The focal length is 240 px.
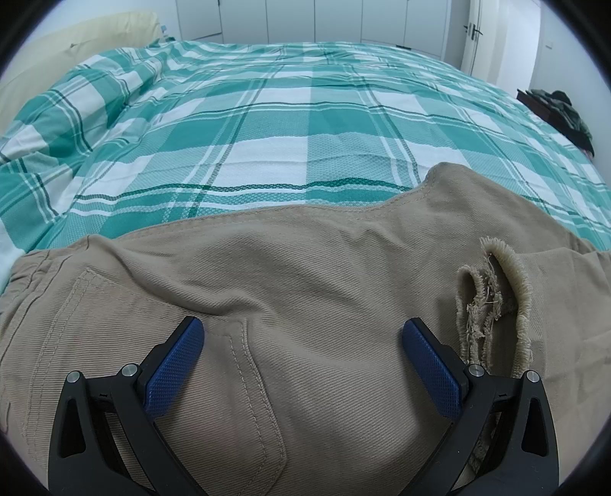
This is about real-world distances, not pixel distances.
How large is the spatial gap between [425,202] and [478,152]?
0.18m

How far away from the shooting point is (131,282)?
0.11 metres

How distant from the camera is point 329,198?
0.16 meters

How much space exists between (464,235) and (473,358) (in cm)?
7.2

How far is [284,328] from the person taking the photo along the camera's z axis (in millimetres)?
98

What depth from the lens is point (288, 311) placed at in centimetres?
10.2

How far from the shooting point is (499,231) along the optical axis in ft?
0.35

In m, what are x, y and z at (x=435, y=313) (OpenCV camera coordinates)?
(0.066, 0.030, 0.099)

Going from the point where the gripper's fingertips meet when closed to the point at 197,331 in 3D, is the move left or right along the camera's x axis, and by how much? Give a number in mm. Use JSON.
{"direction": "left", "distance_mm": 47}

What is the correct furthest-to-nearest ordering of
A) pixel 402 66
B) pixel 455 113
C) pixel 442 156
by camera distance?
1. pixel 402 66
2. pixel 455 113
3. pixel 442 156

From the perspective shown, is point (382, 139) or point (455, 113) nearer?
point (382, 139)

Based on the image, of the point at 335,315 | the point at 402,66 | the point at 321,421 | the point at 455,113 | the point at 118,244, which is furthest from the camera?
the point at 402,66

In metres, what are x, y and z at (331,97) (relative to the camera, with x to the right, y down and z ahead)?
(0.043, -0.223, 0.283)

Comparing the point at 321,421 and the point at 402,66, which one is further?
the point at 402,66

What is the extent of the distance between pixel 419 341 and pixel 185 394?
0.10 metres

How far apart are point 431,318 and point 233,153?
210 millimetres

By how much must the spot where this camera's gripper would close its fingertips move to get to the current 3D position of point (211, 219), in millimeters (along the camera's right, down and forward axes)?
(-53, -54, 2)

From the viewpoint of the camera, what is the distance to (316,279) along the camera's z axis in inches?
4.31

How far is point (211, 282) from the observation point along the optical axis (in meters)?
0.11

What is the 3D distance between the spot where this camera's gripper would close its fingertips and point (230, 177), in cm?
12.6

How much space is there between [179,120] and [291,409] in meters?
0.37

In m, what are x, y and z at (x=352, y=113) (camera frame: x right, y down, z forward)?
(0.063, -0.170, 0.247)

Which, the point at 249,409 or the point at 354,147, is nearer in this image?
the point at 249,409

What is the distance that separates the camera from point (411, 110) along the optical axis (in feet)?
0.87

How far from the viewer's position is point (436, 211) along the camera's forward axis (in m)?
0.13

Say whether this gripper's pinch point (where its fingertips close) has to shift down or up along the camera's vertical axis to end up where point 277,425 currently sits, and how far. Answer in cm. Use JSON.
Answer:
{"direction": "down", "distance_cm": 3.4}

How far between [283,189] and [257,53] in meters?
0.98
